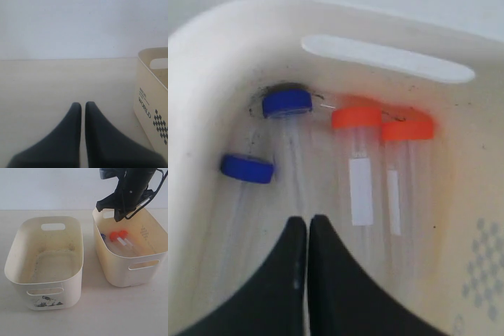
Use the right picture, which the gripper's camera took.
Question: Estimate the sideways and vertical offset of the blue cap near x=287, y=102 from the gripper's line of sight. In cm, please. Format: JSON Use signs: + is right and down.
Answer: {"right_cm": -1.4, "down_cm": -1.8}

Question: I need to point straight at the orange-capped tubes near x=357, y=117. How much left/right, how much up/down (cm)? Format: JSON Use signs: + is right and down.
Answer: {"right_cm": 3.3, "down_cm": -0.6}

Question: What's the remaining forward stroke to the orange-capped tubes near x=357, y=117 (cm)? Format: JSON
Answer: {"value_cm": 13.0}

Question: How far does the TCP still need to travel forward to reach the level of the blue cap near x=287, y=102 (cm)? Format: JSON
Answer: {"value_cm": 12.4}

